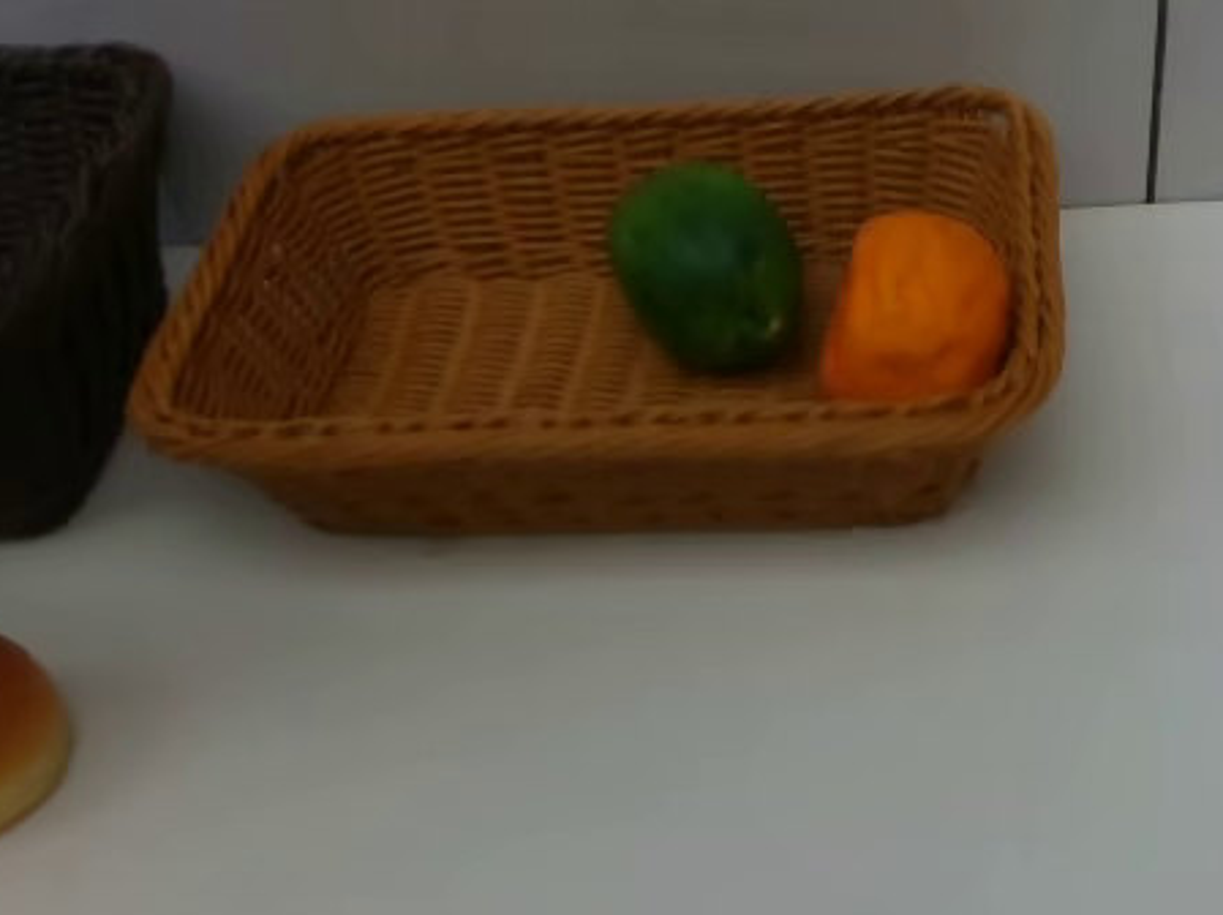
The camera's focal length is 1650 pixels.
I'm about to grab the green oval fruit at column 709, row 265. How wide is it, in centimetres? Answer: 6.4 cm.
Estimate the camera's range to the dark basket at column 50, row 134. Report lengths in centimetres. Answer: 65.8 cm.
